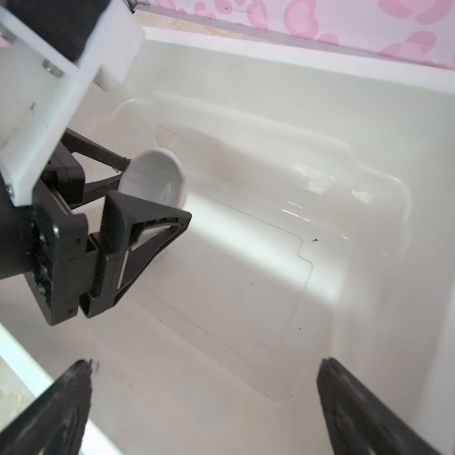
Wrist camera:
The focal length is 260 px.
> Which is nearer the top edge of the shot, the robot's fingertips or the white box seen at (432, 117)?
the white box seen at (432, 117)
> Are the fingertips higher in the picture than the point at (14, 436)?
yes
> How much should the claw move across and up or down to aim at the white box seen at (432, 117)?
right 0.126 m, up 0.075 m
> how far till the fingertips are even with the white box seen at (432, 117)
0.085 m
